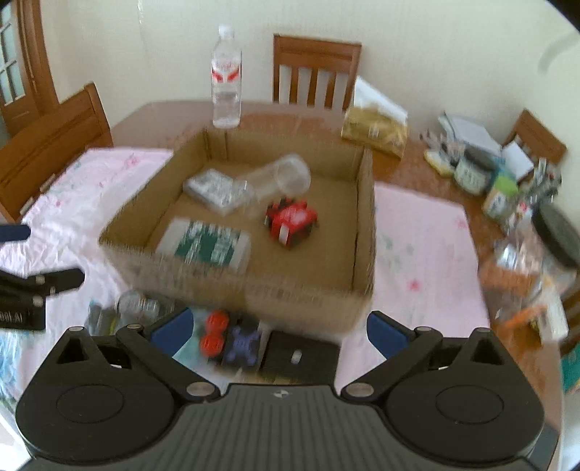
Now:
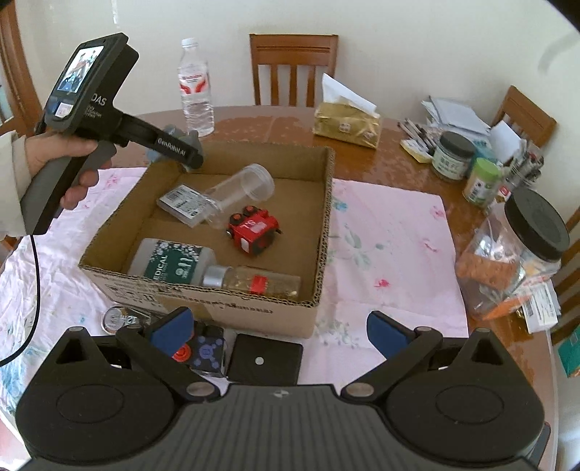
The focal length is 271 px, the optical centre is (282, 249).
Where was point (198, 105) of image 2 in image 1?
[228, 95]
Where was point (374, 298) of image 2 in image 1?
[406, 299]
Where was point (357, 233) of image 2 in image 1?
[388, 235]
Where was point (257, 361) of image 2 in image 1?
[295, 355]
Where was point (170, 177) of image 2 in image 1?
[197, 162]
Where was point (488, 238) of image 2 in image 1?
[511, 248]
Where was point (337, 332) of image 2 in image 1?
hidden
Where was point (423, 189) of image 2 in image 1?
[447, 199]
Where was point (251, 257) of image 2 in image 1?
[287, 249]
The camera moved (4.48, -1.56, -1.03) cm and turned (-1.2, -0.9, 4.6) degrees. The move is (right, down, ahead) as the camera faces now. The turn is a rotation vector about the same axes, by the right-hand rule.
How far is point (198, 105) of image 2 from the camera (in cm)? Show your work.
Match in image 1: (228, 95)
Lens distortion: too large to triangulate
Depth by eye ≈ 47.7 cm
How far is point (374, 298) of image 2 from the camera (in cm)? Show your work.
Match in image 1: (406, 299)
Lens distortion: too large to triangulate
Depth by eye ≈ 28.8 cm
